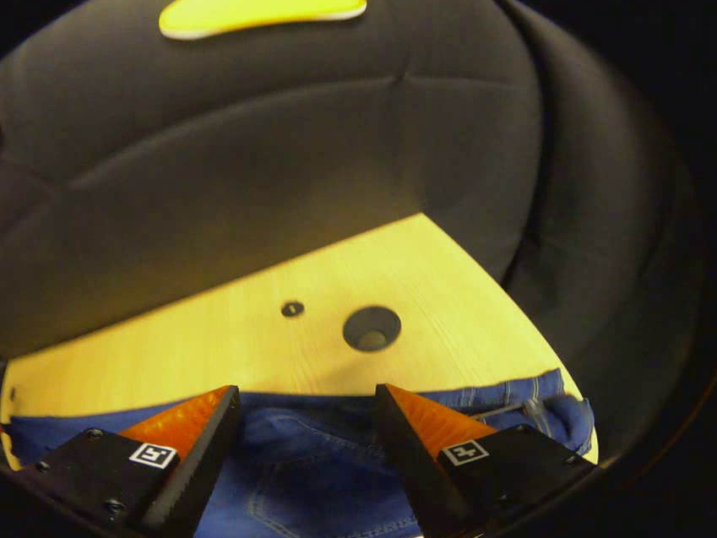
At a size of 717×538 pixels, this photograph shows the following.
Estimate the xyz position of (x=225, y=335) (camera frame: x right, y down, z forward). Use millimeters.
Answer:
(-136, 81, 251)

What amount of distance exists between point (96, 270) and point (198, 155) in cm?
19.1

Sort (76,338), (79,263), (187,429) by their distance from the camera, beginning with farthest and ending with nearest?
(76,338) → (79,263) → (187,429)

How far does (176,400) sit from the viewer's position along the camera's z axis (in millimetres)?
193

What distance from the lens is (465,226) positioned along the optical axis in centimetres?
39.3

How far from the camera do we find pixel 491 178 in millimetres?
336

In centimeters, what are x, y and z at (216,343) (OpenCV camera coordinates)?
(-14.5, 8.9, 24.4)

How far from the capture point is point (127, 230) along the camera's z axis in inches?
7.24

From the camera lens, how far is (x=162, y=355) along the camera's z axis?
9.13 inches

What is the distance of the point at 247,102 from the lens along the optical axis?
0.517ft

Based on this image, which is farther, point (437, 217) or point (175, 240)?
point (437, 217)

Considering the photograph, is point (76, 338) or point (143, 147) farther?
point (76, 338)

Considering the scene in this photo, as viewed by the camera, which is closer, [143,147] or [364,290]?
[143,147]

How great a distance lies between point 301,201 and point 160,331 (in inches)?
9.66

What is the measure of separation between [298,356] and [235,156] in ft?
0.683

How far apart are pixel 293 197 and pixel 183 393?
251mm

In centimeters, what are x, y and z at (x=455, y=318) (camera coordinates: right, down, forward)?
(9.5, 5.3, 24.6)

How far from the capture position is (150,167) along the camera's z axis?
15.7cm

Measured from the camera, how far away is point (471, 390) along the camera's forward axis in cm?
18.2

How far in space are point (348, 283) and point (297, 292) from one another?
0.185ft

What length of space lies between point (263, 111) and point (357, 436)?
0.281m

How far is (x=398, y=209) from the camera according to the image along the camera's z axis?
326mm

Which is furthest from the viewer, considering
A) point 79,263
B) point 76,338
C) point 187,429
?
point 76,338
